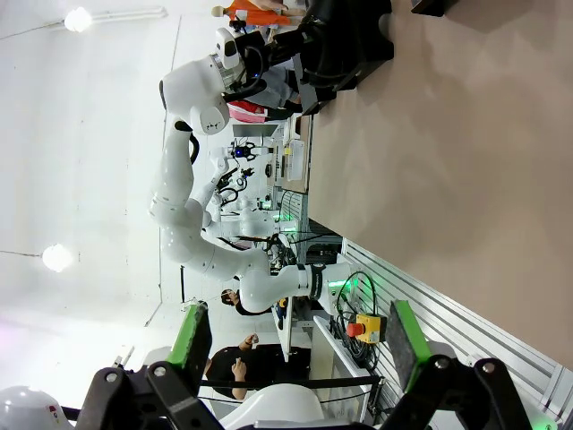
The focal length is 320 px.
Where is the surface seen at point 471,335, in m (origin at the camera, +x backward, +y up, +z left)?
(-0.493, -0.204, -0.331)

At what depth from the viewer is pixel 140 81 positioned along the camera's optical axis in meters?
4.852

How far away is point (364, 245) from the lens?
70.5 cm

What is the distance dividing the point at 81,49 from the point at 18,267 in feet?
13.158

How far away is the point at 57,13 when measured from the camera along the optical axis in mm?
3942

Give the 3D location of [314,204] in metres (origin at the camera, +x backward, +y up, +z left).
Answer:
(-1.211, 0.064, -0.102)

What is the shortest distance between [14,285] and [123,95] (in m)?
3.839

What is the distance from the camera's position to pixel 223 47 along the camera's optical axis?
0.551 meters

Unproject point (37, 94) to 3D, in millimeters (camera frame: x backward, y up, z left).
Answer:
(-4189, 2254, 4438)

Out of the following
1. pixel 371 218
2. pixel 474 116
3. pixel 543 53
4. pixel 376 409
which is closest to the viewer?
pixel 543 53

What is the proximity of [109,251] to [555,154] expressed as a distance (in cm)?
553.9

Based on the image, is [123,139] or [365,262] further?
[123,139]

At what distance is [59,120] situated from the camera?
14.411ft

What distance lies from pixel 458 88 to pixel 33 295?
6071mm

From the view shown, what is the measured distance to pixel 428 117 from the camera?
18.06 inches

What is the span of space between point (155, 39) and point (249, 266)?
5676mm

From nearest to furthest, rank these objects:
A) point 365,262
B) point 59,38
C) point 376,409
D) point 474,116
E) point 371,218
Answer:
1. point 474,116
2. point 371,218
3. point 376,409
4. point 365,262
5. point 59,38

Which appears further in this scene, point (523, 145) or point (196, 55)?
point (196, 55)

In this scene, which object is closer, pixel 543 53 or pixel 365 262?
pixel 543 53

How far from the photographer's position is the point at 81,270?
180.56 inches

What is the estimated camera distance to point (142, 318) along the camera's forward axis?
4364 mm

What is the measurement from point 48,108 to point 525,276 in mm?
6297

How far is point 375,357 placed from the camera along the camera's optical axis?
2.892 ft
